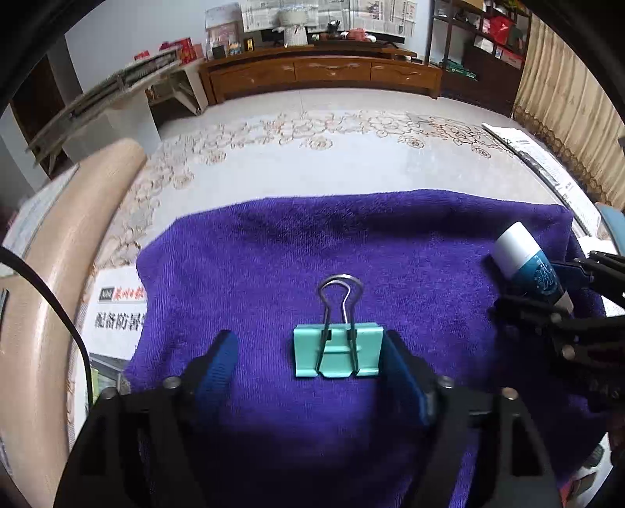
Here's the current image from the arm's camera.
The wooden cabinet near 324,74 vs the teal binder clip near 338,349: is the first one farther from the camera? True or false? true
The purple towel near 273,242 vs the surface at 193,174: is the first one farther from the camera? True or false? false
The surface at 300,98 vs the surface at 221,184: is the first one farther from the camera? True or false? true
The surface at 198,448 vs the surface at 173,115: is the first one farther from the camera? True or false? false
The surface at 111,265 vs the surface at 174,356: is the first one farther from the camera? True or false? true
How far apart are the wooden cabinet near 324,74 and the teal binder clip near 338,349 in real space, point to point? approx. 189.1 centimetres
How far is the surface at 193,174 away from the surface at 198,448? approx. 24.3 centimetres
